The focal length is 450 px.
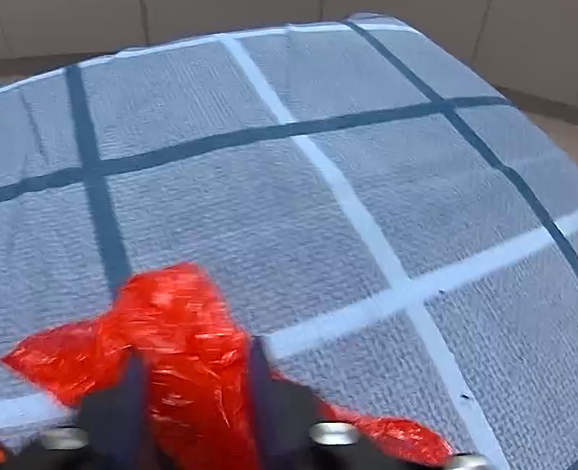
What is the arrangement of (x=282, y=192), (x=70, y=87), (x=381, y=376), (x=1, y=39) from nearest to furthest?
(x=381, y=376)
(x=282, y=192)
(x=70, y=87)
(x=1, y=39)

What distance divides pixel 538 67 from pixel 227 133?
120.6cm

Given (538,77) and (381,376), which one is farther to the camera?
(538,77)

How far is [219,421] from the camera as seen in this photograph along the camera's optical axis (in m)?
0.102

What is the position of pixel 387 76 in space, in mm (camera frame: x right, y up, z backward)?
(68, 102, -279)

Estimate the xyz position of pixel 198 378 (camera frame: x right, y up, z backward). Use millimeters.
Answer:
(-21, -35, -105)

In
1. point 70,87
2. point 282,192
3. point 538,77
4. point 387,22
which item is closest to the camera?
point 282,192

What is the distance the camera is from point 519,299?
184 mm

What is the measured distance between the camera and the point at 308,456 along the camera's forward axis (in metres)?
0.075

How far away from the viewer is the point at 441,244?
0.196 m

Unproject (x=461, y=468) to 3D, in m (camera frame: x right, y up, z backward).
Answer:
(0.034, -0.042, -0.071)

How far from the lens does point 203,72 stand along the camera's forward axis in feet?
0.836

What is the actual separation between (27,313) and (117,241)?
48mm

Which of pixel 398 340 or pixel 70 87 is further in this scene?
pixel 70 87

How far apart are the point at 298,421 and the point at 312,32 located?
0.286 metres

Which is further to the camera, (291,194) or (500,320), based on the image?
(291,194)

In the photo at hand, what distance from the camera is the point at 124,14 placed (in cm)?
95.3

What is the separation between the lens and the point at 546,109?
1.179 m

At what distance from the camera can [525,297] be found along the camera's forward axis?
0.605ft

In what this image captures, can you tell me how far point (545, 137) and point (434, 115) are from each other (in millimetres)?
93

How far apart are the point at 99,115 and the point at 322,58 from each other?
0.148m

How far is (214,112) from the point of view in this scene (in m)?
0.232
